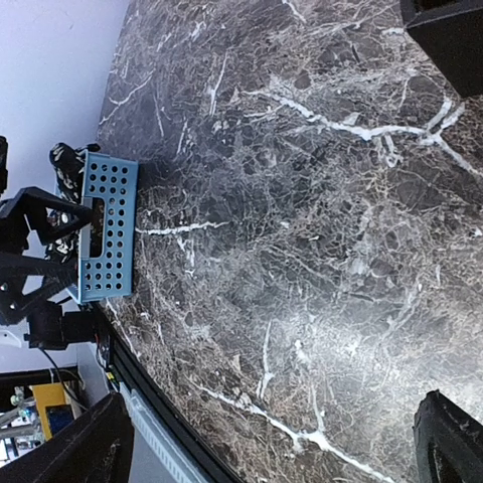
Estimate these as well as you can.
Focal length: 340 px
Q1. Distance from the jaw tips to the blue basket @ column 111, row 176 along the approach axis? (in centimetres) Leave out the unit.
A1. 36.3

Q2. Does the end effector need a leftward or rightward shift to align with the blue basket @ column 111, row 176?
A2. left

